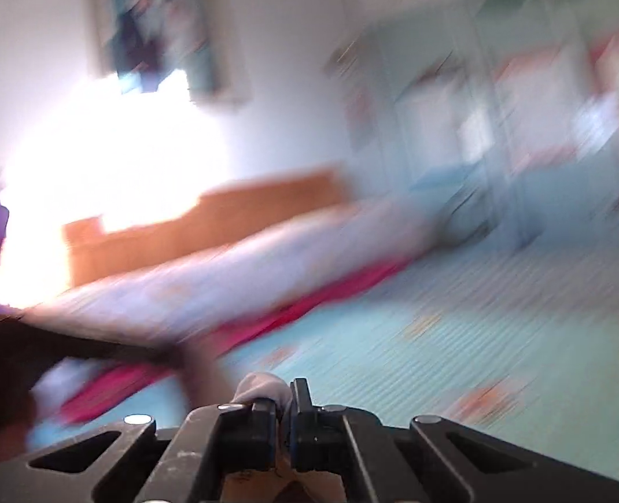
The spot at [483, 40] lies at roughly 7.2 feet from the camera.
From the spot at [481, 154] to the spot at [387, 86] it is 2.6 feet.
From where the picture was taken, the spot at [446, 0] is about 7.4 feet away.
The estimated depth of the spot at [557, 147] from the camera is 6.6 feet.
In the depth comparison of the spot at [268, 263] and the spot at [391, 146], the closer one is the spot at [268, 263].
The distance between the camera and the spot at [481, 154] comes out to 7.8 feet.
The spot at [387, 86] lies at roughly 9.0 feet from the camera.
